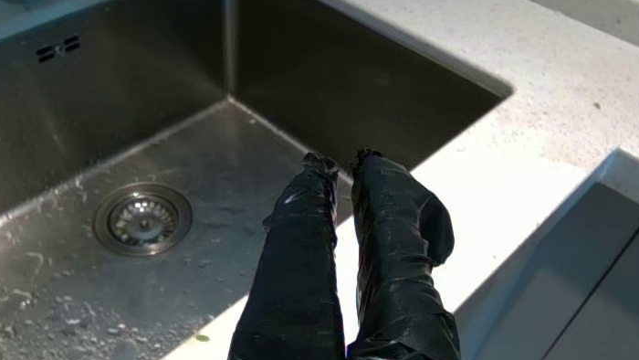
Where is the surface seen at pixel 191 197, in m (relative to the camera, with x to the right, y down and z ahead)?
(-0.155, 0.022, 0.713)

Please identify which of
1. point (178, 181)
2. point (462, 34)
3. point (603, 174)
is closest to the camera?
point (603, 174)

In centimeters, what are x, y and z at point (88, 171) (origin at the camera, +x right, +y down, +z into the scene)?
(-28.4, -1.0, 71.7)

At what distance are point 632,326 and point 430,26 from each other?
363 millimetres

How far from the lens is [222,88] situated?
0.84m

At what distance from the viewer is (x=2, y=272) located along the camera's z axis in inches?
23.63

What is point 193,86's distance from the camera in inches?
31.22

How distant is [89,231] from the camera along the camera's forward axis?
2.153 feet

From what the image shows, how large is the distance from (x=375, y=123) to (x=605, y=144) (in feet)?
0.83

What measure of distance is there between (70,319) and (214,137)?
1.042ft

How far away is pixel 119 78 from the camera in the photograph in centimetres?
69.5

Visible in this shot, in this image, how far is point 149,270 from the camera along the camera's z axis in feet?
2.06

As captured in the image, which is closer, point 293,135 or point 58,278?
point 58,278

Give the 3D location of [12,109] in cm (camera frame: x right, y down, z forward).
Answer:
(-32.1, -7.4, 60.7)

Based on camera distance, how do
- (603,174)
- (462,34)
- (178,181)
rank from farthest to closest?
(178,181) > (462,34) > (603,174)

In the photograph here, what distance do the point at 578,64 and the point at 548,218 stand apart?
22.2cm

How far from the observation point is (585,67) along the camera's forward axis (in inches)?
23.65

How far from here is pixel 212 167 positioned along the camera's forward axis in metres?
0.75

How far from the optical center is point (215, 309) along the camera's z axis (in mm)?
605

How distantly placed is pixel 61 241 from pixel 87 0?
0.26m

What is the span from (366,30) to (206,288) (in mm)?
322

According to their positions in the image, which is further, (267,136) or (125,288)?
(267,136)

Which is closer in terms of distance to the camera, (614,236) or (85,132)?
(614,236)
